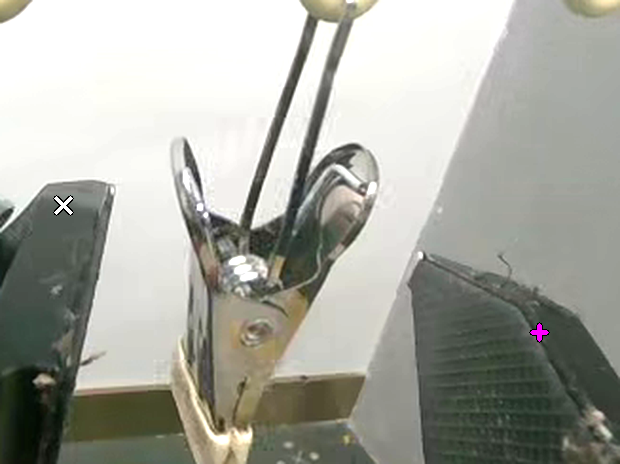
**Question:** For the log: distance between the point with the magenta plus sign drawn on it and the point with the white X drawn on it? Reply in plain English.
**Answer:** roughly 2.1 inches

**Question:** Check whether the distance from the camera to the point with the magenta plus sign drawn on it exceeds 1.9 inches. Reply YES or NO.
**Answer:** YES.

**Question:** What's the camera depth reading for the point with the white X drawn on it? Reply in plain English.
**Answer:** Around 3.3 inches.

